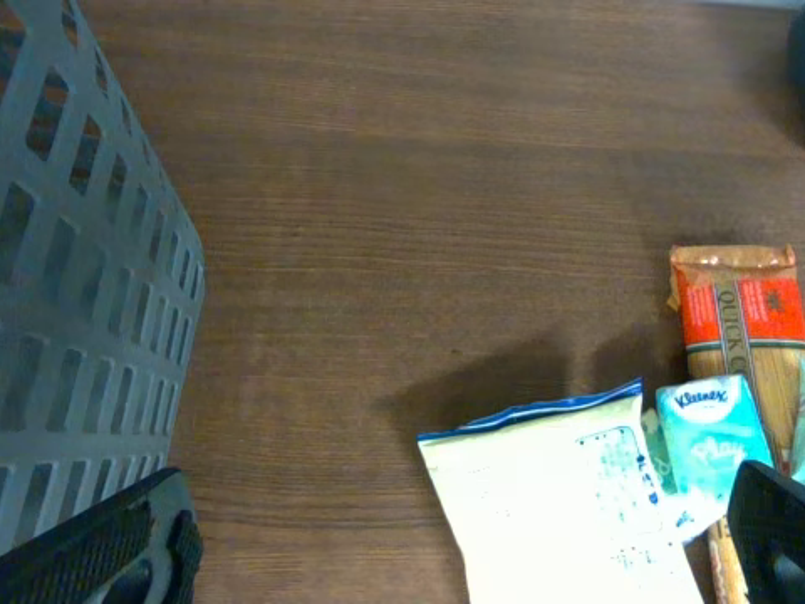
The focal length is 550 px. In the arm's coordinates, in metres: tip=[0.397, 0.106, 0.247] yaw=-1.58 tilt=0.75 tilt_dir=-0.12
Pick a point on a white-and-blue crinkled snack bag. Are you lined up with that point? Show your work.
White-and-blue crinkled snack bag: pixel (555, 502)
Spot straight below the gripper: (422, 472)
Error right in the picture ~ 0.075 m
Error up in the picture ~ -0.015 m
Picture right, in the arm's axes = (cos(yaw), sin(yaw)) = (cos(-1.58), sin(-1.58)) = (-0.009, -1.000)
Picture up, in the arm's axes = (-sin(yaw), cos(yaw)) = (1.000, -0.009)
Move = error right * picture right + error up * picture up = 0.075 * (-0.009, -1.000) + (-0.015) * (1.000, -0.009) = (-0.016, -0.075) m
Target = tip + move = (0.397, 0.106) + (-0.016, -0.075) = (0.381, 0.031) m
Length of the move = sqrt((-0.016)**2 + (-0.075)**2) = 0.077 m
Lined up (within 0.02 m)? 0.077 >= 0.02, so no
